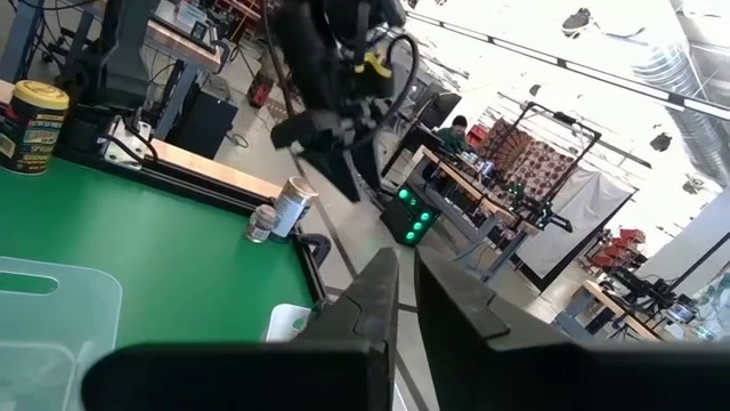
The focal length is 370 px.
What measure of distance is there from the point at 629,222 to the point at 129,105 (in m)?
5.050

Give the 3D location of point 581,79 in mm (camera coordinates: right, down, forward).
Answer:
(2534, -1433, 4261)

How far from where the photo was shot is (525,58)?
15.027ft

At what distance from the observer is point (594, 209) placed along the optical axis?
4.351 metres

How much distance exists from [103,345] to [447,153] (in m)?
3.719

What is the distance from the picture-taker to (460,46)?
5022 millimetres

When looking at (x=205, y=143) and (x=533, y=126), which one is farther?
(x=533, y=126)

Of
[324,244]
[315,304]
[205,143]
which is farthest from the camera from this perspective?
[205,143]

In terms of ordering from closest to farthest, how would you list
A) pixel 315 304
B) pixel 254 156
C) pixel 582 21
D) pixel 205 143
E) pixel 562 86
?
pixel 315 304 < pixel 205 143 < pixel 254 156 < pixel 582 21 < pixel 562 86

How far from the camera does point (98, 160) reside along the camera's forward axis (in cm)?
55.2

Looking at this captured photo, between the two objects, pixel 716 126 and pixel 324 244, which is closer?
pixel 324 244

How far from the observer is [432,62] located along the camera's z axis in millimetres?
5188

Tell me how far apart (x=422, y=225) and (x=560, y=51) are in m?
2.666

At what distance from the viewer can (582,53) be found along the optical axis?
4.092 meters

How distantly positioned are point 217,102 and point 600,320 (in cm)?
322.1

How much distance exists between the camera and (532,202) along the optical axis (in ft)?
11.537

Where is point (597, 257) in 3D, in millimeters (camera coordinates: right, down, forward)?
(2764, 643, 4333)

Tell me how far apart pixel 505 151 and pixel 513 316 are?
4.090 m

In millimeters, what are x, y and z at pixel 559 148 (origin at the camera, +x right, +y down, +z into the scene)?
(1920, -527, 3595)

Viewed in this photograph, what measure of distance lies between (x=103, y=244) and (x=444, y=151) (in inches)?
142.72

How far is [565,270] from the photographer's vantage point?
4.491 m

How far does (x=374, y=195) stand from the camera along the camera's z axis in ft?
14.658

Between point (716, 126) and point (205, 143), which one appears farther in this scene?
point (716, 126)
